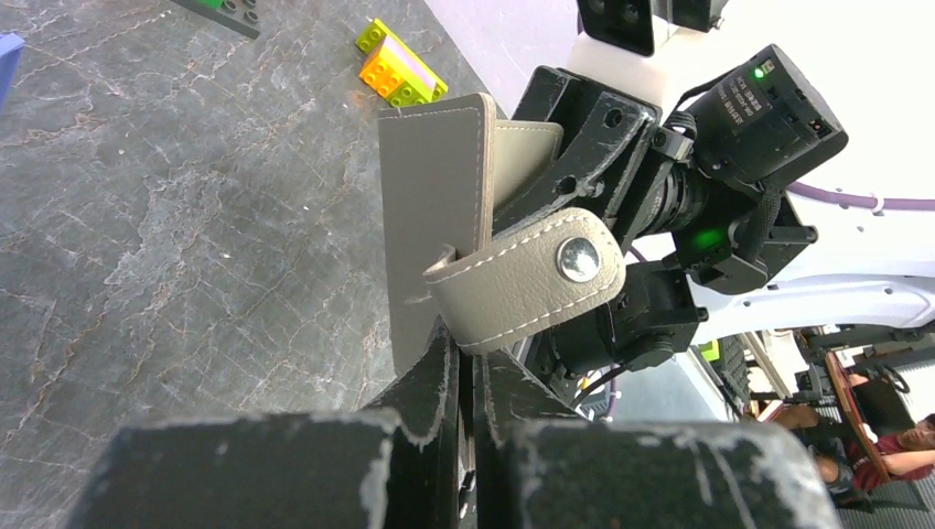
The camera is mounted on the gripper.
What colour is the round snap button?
Shiny silver
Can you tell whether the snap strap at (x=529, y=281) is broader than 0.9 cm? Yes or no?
Yes
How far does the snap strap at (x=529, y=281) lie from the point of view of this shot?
It's roughly 10.2 cm from the lens.
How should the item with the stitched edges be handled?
Grip it gently to avoid creasing or scratching it.
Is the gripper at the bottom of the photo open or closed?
The gripper is closed, with its two fingertips together.
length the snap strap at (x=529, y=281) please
About 4.1 cm, I think.
